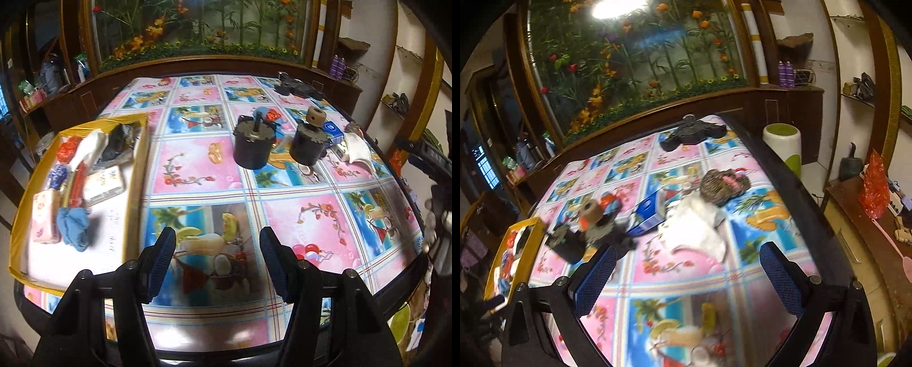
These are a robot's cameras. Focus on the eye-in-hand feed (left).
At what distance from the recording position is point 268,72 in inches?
44.48

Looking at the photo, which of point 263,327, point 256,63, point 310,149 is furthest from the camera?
point 256,63

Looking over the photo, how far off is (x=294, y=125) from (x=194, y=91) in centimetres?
30.6

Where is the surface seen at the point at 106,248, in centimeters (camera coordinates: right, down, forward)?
(-13.5, 7.6, 17.1)

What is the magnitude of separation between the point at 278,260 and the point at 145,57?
1.474 metres

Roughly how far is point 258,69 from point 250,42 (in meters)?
0.253

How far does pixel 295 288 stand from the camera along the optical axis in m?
0.063

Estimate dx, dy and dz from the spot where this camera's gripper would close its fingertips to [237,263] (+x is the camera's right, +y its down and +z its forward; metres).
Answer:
(0.022, 0.050, 0.042)

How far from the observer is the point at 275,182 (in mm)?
248

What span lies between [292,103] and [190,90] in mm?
314

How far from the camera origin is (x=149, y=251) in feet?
0.275

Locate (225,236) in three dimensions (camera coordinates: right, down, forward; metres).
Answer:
(0.010, 0.059, 0.194)

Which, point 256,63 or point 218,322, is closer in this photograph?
point 218,322

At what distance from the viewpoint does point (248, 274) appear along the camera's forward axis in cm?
16.5

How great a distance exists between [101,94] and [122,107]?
1.107 meters

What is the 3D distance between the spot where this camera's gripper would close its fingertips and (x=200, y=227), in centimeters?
7.4

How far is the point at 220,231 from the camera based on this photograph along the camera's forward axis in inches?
7.82

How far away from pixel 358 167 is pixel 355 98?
156.2 centimetres

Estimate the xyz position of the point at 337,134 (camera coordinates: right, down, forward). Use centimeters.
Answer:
(23.7, -10.0, 27.3)

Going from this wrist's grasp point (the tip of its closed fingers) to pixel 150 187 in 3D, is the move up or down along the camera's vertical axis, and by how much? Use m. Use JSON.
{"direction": "up", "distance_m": 0.031}

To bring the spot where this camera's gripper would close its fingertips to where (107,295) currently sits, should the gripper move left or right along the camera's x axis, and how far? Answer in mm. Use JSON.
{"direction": "left", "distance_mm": 52}

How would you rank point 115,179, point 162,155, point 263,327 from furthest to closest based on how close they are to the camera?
point 162,155 → point 115,179 → point 263,327

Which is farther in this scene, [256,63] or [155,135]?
[256,63]

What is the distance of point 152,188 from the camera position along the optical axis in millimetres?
236

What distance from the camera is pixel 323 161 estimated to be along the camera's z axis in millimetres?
284

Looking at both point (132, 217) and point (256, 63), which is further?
point (256, 63)

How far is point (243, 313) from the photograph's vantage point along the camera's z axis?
5.42 inches
